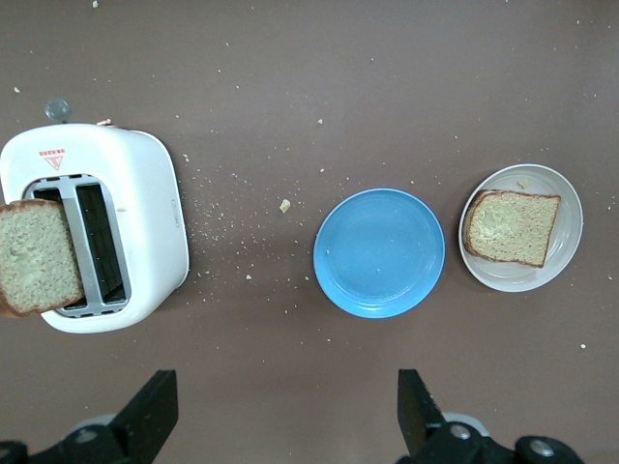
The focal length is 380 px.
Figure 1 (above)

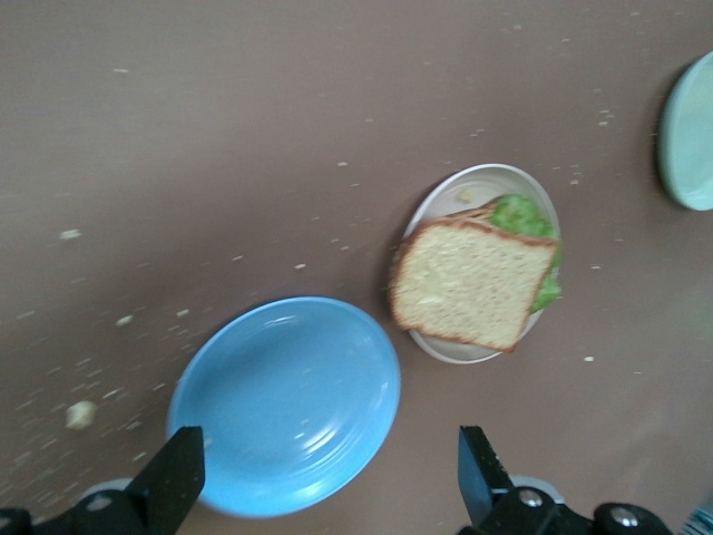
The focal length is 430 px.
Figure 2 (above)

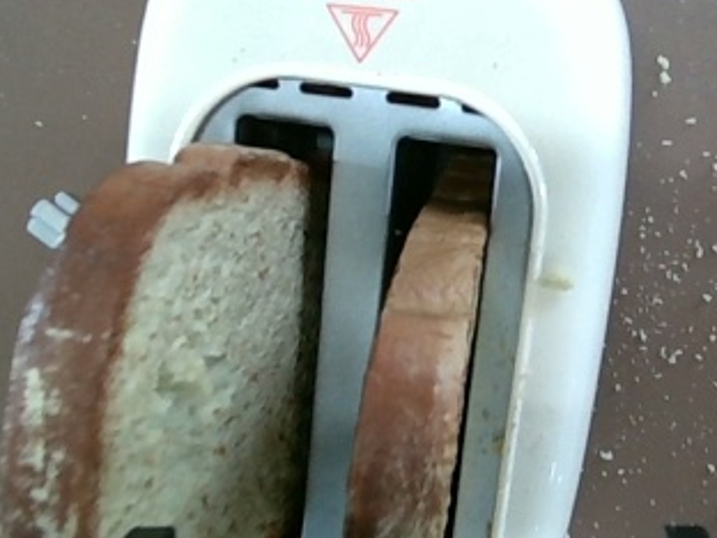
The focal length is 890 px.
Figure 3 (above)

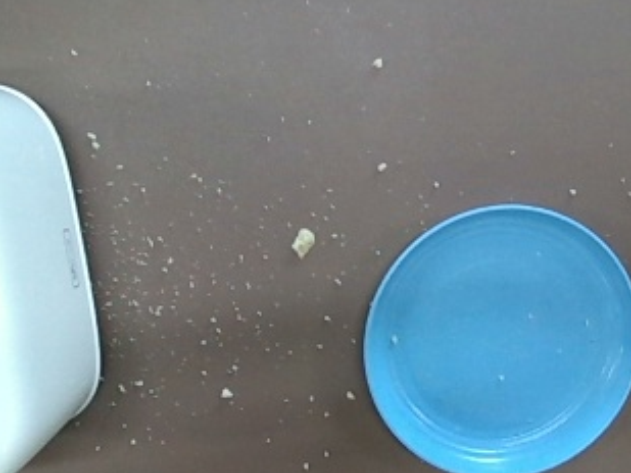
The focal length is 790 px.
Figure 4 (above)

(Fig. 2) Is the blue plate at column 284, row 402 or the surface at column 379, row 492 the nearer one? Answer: the blue plate at column 284, row 402
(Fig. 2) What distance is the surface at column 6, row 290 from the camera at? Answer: 28.2 centimeters
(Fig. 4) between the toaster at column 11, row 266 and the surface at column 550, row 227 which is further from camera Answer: the surface at column 550, row 227
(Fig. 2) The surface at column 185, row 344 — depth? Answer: 33.9 centimeters
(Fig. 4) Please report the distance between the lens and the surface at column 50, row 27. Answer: 54.2 centimeters
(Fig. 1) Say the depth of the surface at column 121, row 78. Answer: 50.7 centimeters
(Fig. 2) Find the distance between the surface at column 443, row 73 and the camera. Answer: 38.8 centimeters
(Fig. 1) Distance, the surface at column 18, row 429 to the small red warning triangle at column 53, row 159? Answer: 48.7 centimeters
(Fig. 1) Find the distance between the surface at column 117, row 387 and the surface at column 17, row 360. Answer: 15.1 centimeters
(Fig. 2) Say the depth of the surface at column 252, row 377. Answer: 36.1 centimeters
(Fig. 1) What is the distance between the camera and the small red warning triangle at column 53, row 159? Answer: 36.6 centimeters
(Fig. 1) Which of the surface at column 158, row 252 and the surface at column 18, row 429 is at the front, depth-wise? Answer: the surface at column 158, row 252
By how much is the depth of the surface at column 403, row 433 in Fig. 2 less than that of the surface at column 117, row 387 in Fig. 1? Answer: 13.3 centimeters
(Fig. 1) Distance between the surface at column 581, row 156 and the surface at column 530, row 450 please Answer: 62.8 centimeters
